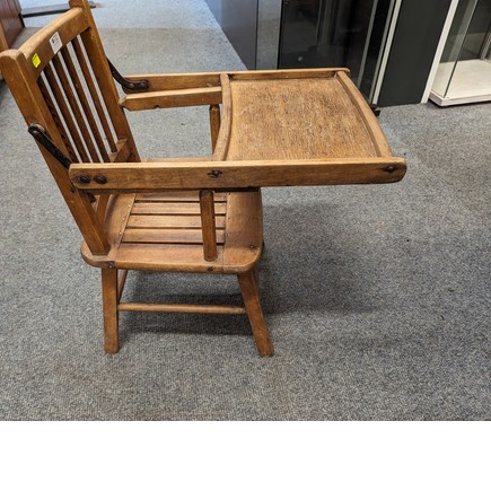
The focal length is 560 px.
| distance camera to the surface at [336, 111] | 89.3 centimeters. |
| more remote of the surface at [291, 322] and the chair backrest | The surface at [291, 322]. |
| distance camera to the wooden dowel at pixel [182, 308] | 104.2 centimeters. |
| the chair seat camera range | 98.4 centimeters. |
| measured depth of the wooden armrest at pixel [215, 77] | 100.7 centimeters. |
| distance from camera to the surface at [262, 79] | 99.2 centimeters. |
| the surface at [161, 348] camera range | 112.5 centimeters. |
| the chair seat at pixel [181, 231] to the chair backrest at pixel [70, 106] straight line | 28.2 centimeters. |
